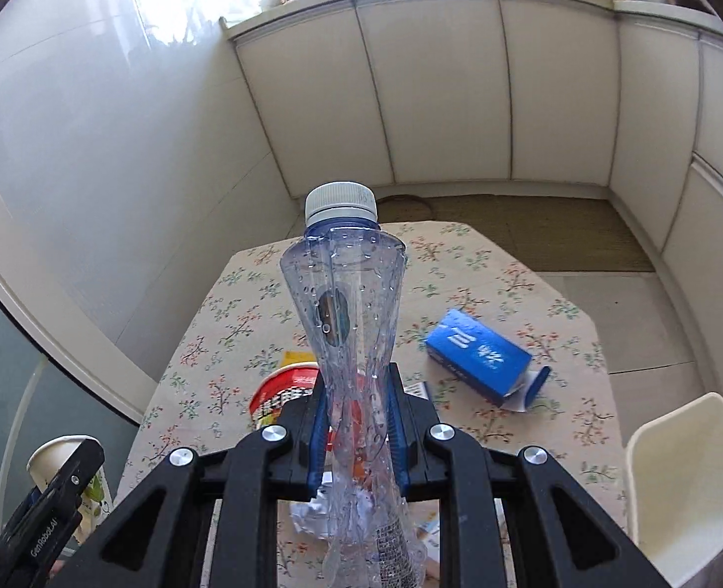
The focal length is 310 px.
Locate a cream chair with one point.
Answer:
[682, 479]

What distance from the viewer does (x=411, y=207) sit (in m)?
1.023

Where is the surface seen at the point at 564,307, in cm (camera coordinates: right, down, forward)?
(26.9, 1.6, 34.2)

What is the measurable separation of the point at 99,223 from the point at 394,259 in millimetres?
574

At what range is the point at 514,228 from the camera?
0.851 m

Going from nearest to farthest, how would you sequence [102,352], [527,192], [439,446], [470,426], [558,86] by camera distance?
1. [439,446]
2. [470,426]
3. [102,352]
4. [558,86]
5. [527,192]

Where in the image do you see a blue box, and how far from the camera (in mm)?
(479, 354), 283 mm

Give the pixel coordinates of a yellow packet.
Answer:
(297, 357)

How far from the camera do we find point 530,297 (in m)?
0.368

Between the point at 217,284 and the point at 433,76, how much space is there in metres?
0.789

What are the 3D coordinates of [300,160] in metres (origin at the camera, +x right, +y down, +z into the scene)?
(-0.210, -0.466, 0.982)

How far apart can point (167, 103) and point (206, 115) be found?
0.474ft

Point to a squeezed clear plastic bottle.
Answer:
[347,309]

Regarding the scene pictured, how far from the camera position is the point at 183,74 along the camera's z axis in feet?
1.723

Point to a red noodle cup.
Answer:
(280, 394)

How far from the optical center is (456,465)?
2.50 inches

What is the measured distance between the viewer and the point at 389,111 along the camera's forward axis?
80.9 centimetres

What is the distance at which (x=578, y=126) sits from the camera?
2.235 feet

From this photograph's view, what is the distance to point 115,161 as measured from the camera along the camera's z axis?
407 mm

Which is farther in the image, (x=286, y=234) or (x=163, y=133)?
(x=286, y=234)

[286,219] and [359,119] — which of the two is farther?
[286,219]

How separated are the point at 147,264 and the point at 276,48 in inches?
28.53
